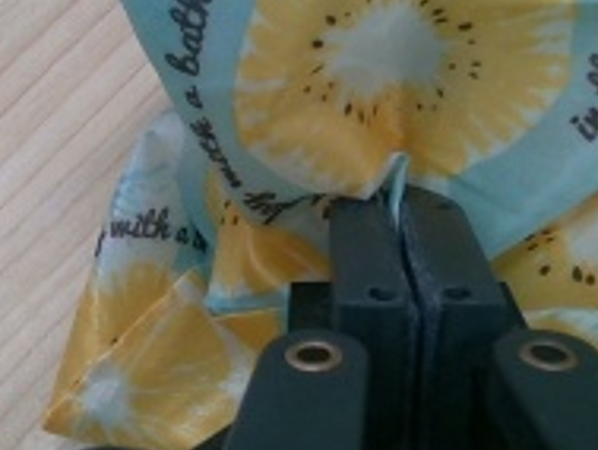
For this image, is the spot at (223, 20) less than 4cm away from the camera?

No

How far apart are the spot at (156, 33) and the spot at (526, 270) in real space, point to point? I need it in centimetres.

Roughly 7.0cm

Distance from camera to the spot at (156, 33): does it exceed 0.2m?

No

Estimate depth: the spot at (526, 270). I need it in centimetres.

Roughly 11.3cm

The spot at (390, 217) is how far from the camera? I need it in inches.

Roughly 4.0in

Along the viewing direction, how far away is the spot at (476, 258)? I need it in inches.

Roughly 3.5in

